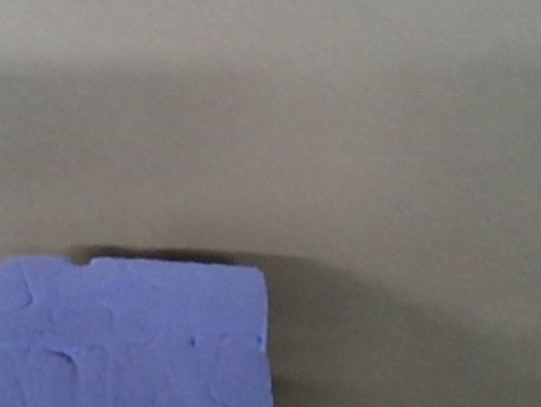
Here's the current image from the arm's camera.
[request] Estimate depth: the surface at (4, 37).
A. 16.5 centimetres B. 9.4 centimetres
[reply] A
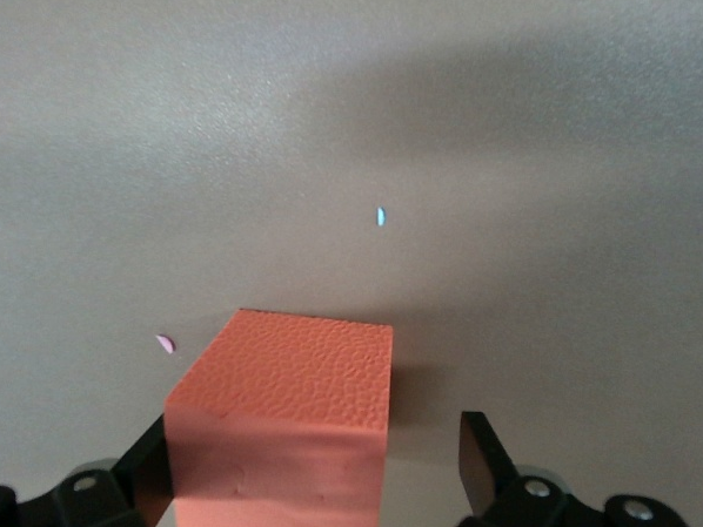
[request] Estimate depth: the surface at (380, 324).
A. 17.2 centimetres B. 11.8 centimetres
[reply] A
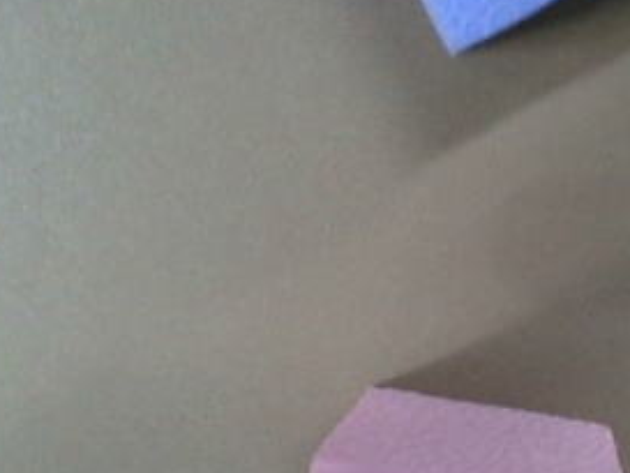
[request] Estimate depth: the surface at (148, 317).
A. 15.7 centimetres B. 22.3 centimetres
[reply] B
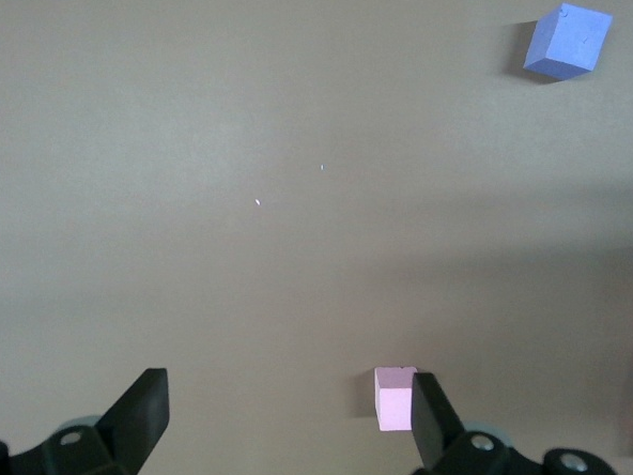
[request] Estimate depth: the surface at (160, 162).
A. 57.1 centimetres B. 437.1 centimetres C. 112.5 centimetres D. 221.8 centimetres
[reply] A
